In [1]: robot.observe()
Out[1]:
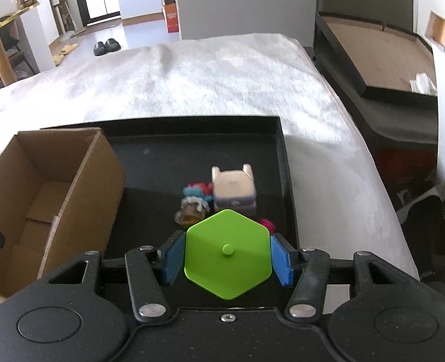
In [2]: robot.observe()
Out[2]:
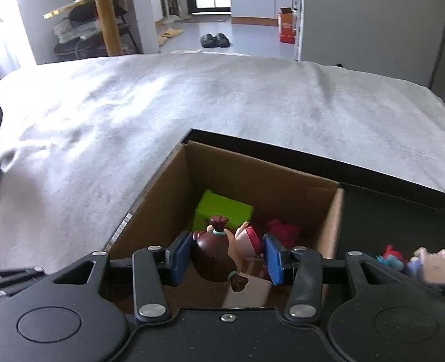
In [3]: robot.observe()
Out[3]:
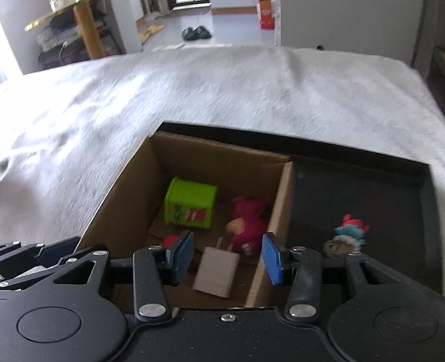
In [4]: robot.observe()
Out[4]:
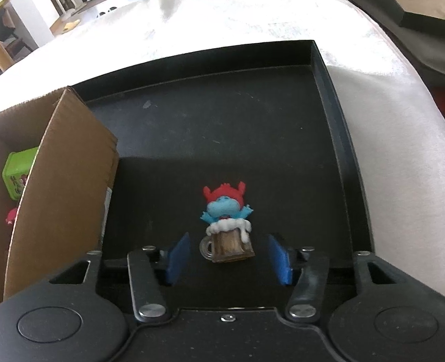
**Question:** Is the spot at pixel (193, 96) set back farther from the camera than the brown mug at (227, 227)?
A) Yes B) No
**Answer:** A

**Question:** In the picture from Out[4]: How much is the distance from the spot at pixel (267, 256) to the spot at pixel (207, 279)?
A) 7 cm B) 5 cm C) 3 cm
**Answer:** B

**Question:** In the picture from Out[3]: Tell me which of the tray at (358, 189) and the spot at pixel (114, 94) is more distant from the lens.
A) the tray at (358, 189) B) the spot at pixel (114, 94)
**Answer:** B

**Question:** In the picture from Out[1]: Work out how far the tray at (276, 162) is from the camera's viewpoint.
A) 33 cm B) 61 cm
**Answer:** A

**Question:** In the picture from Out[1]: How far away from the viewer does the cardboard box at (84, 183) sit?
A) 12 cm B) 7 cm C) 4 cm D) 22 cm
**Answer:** D

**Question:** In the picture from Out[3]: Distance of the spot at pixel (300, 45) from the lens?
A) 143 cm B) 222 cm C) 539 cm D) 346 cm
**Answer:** A

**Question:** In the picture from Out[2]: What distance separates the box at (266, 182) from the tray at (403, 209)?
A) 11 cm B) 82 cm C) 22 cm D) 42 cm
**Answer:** C

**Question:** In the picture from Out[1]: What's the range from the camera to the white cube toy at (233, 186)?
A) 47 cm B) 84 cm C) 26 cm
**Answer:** C

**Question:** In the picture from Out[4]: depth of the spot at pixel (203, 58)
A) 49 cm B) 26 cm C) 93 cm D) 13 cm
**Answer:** B

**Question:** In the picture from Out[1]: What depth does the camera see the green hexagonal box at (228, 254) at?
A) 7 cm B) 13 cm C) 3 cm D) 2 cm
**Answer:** B

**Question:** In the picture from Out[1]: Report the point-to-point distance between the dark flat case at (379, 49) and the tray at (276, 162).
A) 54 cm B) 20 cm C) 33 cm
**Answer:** A

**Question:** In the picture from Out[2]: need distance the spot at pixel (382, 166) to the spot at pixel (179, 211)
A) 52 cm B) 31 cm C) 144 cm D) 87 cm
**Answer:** B

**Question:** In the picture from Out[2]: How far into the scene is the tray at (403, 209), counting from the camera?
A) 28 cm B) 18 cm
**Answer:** A

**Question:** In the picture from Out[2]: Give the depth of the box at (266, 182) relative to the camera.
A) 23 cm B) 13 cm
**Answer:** A

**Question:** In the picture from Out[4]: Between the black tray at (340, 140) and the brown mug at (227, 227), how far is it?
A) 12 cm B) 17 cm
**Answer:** A

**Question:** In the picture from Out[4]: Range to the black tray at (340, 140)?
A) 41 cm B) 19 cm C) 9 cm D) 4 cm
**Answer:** B

